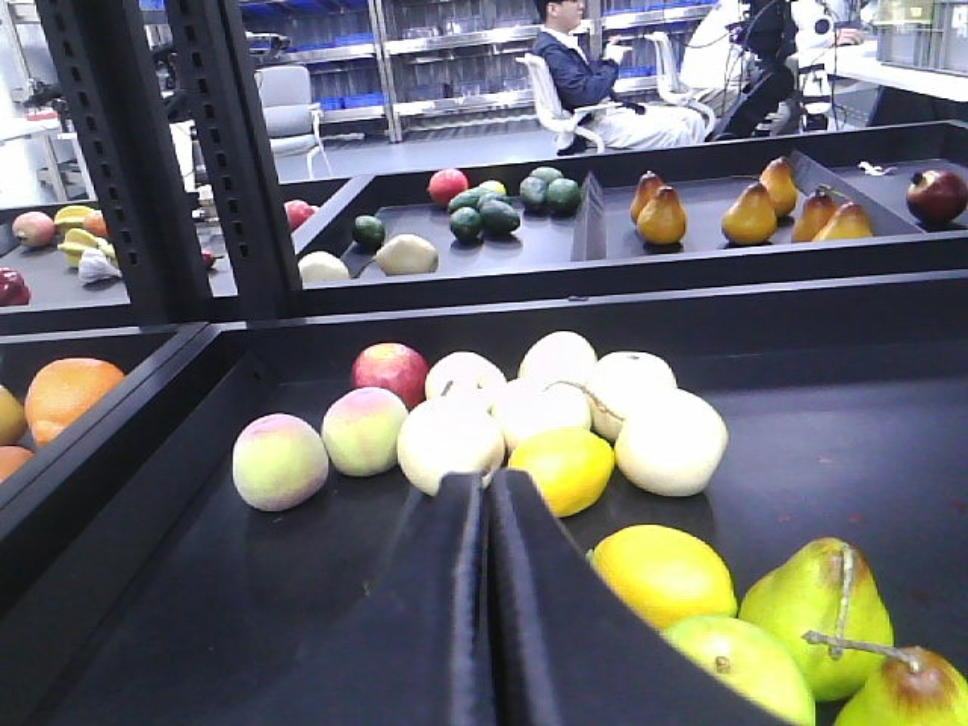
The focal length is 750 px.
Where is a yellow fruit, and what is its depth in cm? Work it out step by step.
Position in the image: (569, 462)
Edge pixels: (540, 434), (598, 496)
Size in pixels = √((598 − 540)² + (496 − 434)²) = 85 px
True size ≈ 6.3 cm
Depth = focal length × true size ÷ size in pixels = 750 × 6.3 ÷ 85 = 55.6 cm
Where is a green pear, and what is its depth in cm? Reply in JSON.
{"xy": [822, 590], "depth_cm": 37.8}
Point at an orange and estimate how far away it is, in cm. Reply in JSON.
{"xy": [68, 386], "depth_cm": 71.4}
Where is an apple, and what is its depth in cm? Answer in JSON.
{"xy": [390, 366], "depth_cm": 71.0}
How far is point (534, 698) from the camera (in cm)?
6.4
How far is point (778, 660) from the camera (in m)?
0.347
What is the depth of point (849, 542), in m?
0.510
